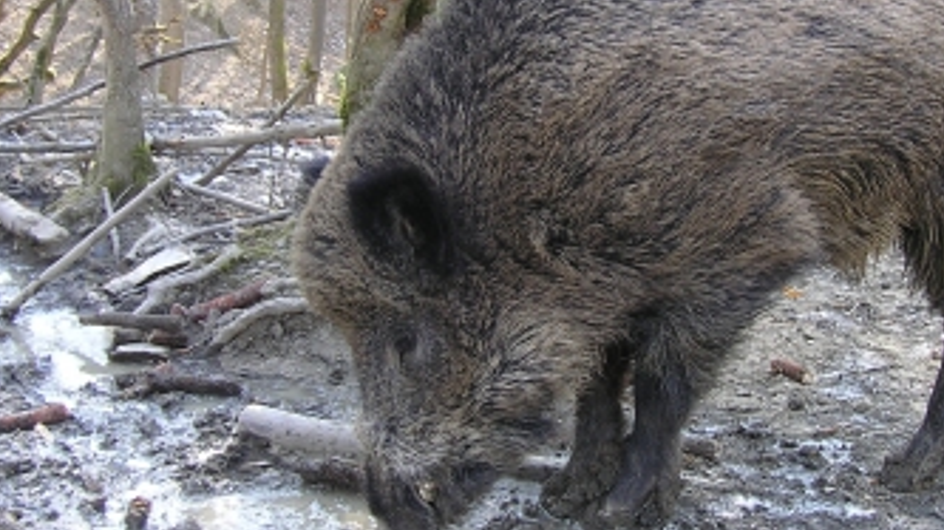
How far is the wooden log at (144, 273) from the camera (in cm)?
520.3
